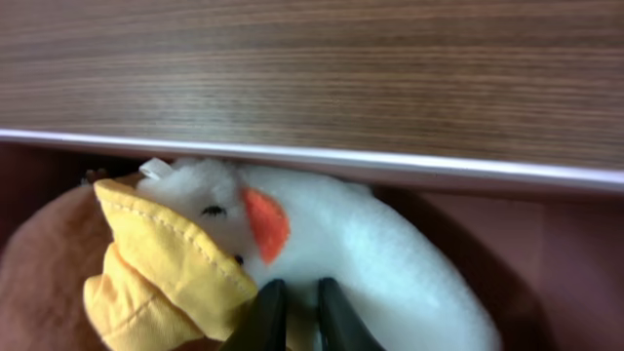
What's the depth to the yellow bill near 171,249?
(1) 15.0 cm
(2) 5.2 cm
(3) 8.8 cm
Answer: (3)
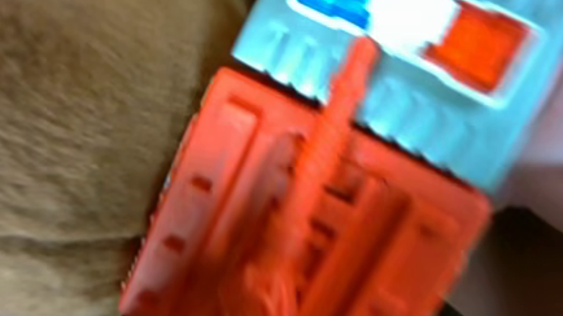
What's the depth to pixel 384,104?
(1) 3.7 cm
(2) 6.3 cm
Answer: (2)
